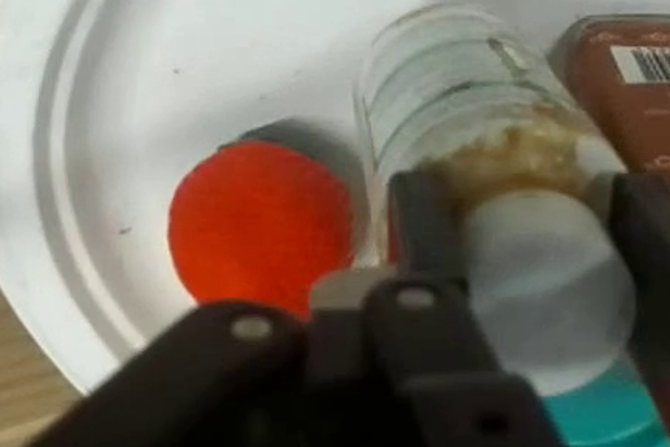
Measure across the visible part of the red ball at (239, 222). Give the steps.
Physical size ≈ 4.2 cm
Endpoints: (169, 215), (352, 235)
Size in pixels = √((352 − 169)² + (235 − 215)²) = 184 px
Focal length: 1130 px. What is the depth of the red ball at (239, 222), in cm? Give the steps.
Distance from the camera = focal length × physical size / size in pixels = 1130 × 4.2 / 184 = 25.8 cm
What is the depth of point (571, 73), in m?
0.254
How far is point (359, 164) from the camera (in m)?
0.283
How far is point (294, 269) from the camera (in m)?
0.249
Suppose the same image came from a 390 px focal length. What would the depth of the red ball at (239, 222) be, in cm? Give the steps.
Distance from the camera = focal length × physical size / size in pixels = 390 × 4.2 / 184 = 8.9 cm
